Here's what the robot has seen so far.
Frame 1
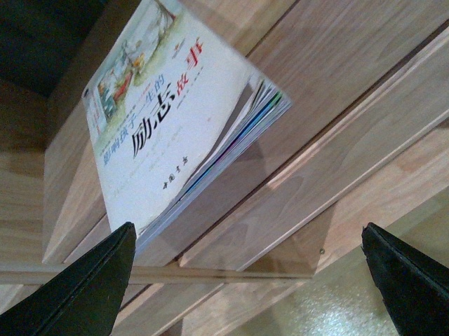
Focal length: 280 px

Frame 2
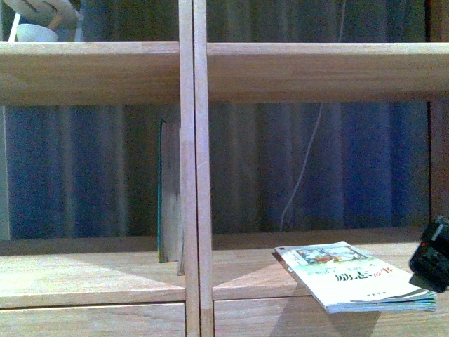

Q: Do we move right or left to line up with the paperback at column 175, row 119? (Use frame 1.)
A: left
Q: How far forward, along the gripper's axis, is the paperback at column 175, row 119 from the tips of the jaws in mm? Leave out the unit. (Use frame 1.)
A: 87
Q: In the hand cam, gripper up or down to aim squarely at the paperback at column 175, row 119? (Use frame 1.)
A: up
